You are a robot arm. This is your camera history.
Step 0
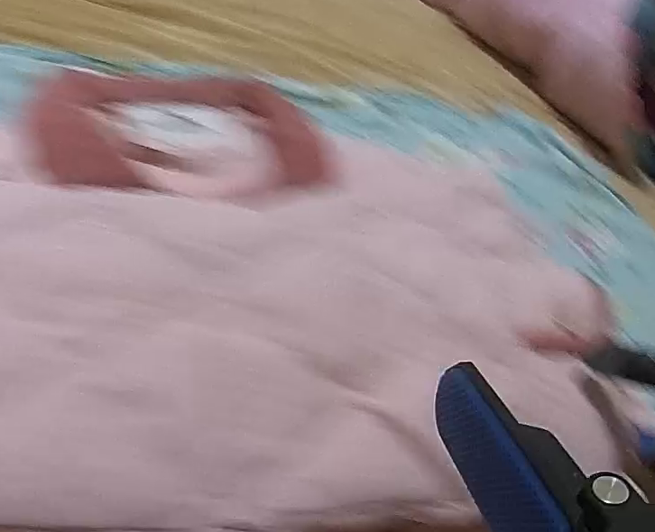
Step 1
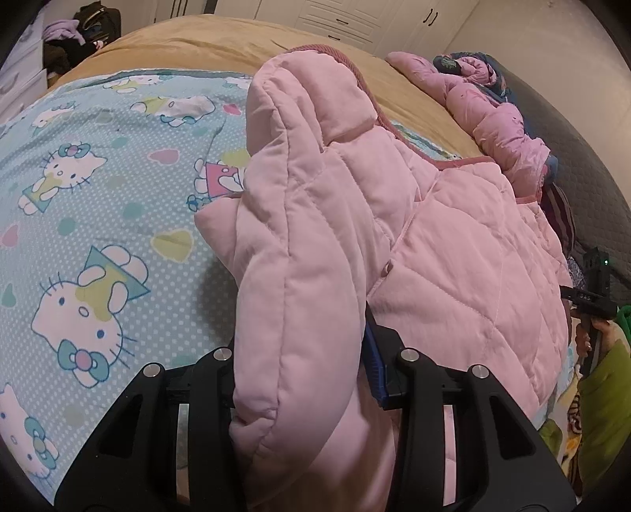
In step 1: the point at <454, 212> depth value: 135 millimetres.
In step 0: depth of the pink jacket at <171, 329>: 215 millimetres.
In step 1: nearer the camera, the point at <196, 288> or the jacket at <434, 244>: The jacket at <434, 244>.
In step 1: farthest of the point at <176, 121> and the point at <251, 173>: The point at <176, 121>.
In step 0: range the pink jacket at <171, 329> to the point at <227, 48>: 432 millimetres.
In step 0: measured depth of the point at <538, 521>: 78 millimetres.
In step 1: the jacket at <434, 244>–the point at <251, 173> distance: 97 millimetres.
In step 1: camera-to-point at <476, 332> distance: 93 millimetres.
